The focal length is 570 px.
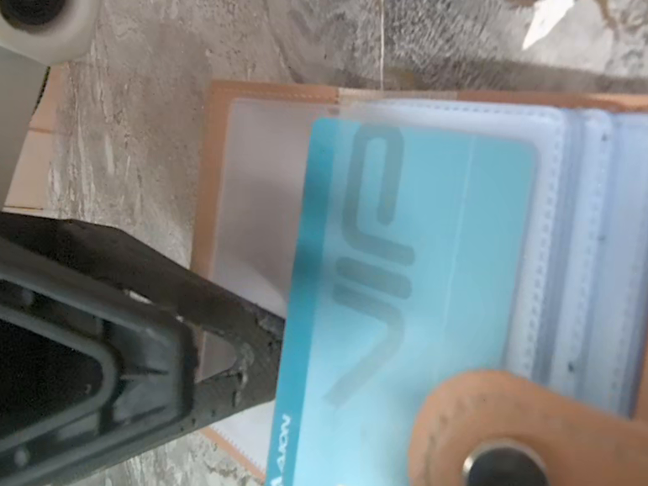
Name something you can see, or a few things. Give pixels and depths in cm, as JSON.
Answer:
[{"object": "teal card", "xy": [419, 266], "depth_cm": 10.0}]

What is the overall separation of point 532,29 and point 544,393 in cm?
7.1

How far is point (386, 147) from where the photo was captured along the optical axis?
0.107m

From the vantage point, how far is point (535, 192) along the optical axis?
0.274 feet

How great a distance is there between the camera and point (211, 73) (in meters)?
0.235

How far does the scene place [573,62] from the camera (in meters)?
0.096

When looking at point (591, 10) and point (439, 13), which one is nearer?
point (591, 10)

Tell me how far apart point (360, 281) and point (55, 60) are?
73 mm

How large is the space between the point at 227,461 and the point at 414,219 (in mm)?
136

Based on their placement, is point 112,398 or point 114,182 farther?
point 114,182

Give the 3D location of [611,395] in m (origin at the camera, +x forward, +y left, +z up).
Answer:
(0.078, -0.043, -0.021)

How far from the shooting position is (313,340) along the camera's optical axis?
0.119 meters

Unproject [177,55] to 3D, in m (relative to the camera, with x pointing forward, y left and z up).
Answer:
(0.268, 0.064, 0.080)

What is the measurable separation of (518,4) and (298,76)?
3.32 inches

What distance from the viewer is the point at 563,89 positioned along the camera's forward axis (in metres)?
0.097

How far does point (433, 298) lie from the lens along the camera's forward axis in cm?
9.7

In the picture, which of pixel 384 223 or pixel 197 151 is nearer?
pixel 384 223

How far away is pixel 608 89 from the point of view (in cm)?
9.0
